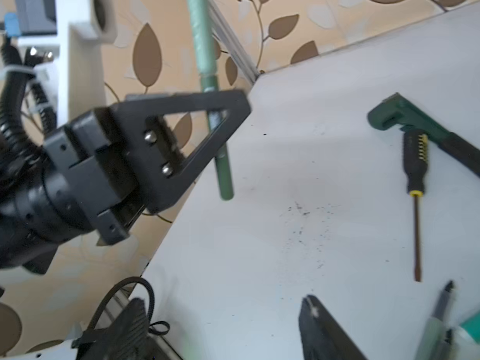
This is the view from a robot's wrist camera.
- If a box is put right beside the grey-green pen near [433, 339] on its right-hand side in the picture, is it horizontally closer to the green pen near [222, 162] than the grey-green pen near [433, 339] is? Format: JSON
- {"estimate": "no"}
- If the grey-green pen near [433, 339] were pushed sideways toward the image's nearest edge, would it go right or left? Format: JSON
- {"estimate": "right"}
